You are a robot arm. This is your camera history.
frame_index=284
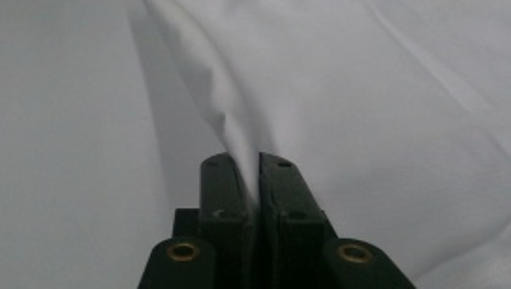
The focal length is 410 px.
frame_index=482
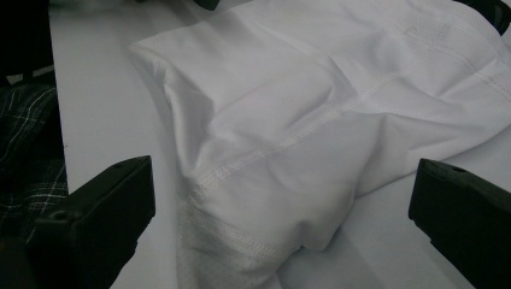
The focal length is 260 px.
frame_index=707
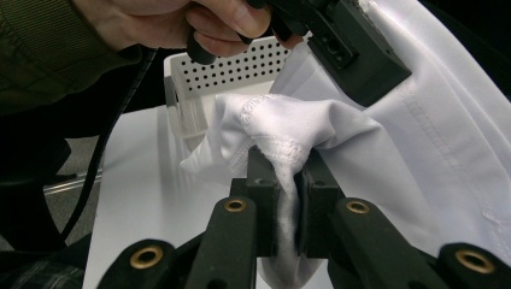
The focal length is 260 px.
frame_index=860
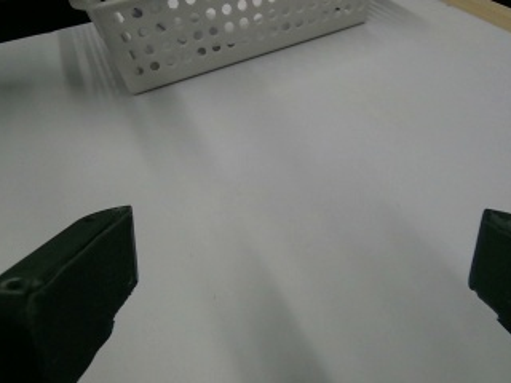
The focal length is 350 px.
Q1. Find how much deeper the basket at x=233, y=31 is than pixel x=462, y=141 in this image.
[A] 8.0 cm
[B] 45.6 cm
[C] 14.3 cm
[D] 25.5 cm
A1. A

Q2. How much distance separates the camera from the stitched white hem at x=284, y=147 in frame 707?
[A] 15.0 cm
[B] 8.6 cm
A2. B

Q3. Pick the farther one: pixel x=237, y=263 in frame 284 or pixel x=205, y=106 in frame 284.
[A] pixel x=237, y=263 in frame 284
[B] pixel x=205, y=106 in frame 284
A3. B

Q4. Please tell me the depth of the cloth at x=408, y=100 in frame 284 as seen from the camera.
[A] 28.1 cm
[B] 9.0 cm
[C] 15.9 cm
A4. C

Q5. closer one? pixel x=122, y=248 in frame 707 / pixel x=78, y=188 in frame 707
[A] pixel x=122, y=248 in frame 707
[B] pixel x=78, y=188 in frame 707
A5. A

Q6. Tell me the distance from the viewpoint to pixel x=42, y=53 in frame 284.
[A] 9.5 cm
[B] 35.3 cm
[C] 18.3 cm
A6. C

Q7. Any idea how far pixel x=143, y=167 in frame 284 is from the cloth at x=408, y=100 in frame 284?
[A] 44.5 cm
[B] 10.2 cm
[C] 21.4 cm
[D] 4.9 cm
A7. B

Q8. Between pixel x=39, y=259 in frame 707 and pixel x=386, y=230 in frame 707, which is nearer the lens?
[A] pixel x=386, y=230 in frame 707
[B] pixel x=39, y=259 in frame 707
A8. A

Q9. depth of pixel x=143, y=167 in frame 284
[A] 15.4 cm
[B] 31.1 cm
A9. A

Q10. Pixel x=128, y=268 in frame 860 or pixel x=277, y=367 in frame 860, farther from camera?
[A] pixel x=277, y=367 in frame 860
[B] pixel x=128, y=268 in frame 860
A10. A

